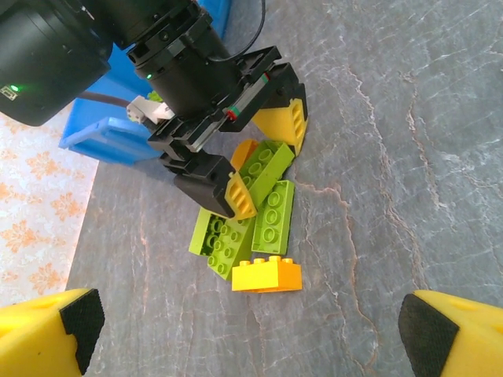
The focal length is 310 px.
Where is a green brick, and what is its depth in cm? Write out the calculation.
Location: (271, 232)
Opposite edges: (268, 253), (278, 182)
Size in pixels = √((278 - 268)² + (253 - 182)²) = 72 px
Real size ≈ 6.4 cm
Depth = focal length · real size / size in pixels = 310 · 6.4 / 72 = 27.6 cm
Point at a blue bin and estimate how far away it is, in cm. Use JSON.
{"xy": [98, 133], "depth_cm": 37.7}
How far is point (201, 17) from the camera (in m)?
0.184
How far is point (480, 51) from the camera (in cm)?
20.3
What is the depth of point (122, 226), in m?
0.502
